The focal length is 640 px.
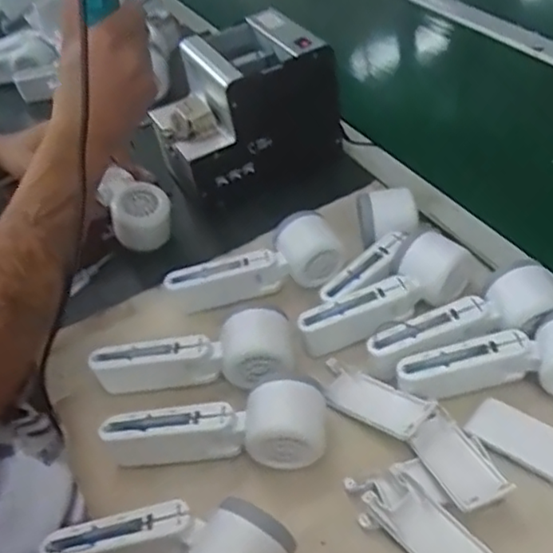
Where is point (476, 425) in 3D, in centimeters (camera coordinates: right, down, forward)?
(15.3, 11.4, 47.8)

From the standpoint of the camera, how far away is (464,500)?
0.410 metres

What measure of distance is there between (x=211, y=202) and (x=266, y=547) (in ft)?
1.370

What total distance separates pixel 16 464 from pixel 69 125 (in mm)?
376

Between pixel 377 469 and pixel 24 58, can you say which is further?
pixel 24 58

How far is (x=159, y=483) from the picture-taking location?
500mm

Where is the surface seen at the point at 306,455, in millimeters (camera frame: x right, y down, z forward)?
(22, 131, 463)

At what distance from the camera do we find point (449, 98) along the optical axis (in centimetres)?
140.6

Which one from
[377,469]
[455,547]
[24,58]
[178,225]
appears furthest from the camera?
[24,58]

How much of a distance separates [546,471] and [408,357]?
128mm

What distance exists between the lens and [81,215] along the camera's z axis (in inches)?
21.85

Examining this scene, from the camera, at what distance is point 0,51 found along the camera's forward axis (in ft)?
3.357

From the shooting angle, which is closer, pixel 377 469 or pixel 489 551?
pixel 489 551

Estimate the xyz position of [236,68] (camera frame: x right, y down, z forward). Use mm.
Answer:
(-42, -220, 686)

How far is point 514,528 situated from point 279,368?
20.8 cm

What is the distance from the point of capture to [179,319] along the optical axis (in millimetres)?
599

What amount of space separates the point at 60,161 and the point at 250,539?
13.20 inches

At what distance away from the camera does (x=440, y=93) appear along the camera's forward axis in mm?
1456

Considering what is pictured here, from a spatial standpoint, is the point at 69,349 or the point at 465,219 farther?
the point at 465,219

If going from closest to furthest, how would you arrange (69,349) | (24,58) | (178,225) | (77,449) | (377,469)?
(377,469) → (77,449) → (69,349) → (178,225) → (24,58)

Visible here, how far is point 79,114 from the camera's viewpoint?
51.6 centimetres

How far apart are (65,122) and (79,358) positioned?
8.23 inches

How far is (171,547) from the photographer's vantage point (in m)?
0.427
